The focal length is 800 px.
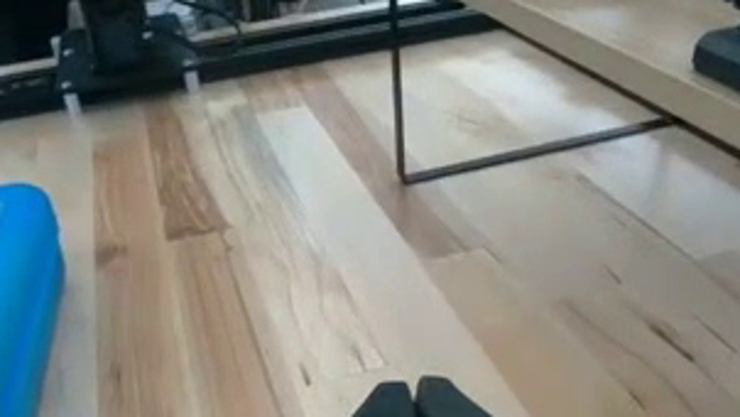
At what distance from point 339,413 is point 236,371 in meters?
0.059

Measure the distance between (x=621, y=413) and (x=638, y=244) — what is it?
140 millimetres

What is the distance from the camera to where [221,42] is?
785 millimetres

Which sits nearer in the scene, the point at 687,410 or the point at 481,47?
the point at 687,410

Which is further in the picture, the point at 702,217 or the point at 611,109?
the point at 611,109

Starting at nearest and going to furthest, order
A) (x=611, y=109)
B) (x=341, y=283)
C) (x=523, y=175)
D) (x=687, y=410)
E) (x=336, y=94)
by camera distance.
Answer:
(x=687, y=410)
(x=341, y=283)
(x=523, y=175)
(x=611, y=109)
(x=336, y=94)

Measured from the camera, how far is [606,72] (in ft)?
0.927

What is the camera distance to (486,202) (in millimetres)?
501

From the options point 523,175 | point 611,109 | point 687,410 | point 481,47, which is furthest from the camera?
point 481,47

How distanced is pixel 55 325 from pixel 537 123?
1.216ft

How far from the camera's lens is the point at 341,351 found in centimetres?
37.7

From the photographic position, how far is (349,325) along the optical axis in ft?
1.301

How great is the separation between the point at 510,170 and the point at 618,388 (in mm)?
221

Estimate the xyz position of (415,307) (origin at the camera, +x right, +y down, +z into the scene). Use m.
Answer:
(0.023, 0.051, 0.406)

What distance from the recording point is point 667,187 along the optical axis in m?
0.500

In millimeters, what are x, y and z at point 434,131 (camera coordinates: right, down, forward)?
(48, -56, 605)

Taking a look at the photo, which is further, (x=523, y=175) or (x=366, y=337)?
(x=523, y=175)

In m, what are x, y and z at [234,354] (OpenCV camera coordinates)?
(-0.066, 0.071, 0.380)

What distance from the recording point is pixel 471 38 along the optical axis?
80.1cm

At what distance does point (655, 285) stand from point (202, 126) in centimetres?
38.6

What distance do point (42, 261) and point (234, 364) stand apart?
11.7 cm

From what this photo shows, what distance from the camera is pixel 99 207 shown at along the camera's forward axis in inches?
21.00

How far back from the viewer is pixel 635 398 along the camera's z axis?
13.23 inches
